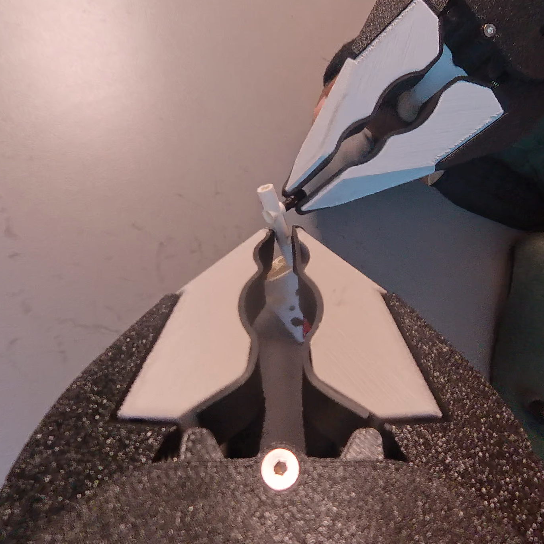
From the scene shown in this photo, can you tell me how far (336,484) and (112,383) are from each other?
0.165 ft

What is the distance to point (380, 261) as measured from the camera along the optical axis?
22.1 cm

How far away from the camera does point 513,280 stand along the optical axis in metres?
0.282

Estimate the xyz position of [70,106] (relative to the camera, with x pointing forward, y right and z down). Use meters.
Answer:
(0.159, -0.096, -0.080)

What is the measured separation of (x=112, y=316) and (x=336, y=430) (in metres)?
0.109

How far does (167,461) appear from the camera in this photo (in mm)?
55

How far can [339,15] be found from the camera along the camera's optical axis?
0.283 meters

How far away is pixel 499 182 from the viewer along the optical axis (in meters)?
0.282

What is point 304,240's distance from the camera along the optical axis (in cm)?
12.3

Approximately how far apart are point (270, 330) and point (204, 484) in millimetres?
121

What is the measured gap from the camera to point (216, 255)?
0.559ft

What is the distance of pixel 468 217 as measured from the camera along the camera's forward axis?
285 millimetres

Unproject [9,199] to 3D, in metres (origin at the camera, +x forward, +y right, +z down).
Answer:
(0.138, -0.107, -0.030)

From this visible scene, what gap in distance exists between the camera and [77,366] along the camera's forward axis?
0.434ft

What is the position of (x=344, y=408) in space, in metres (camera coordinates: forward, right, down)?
(0.067, 0.016, 0.028)
